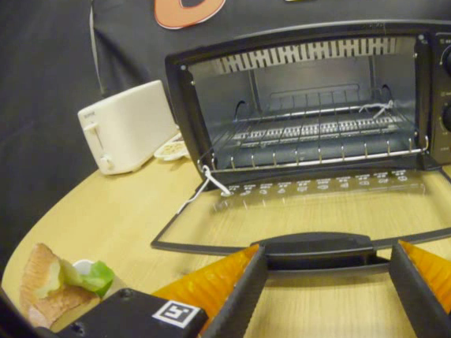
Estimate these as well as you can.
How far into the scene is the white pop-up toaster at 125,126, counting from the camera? about 46.1 centimeters
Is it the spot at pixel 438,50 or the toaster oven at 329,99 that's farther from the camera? the toaster oven at 329,99
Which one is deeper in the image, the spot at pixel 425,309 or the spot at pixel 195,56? the spot at pixel 195,56
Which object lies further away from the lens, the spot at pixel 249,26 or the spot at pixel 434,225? the spot at pixel 249,26
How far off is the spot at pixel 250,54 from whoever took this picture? about 22.4 centimeters
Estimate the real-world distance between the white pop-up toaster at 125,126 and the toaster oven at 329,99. about 39.2 centimeters
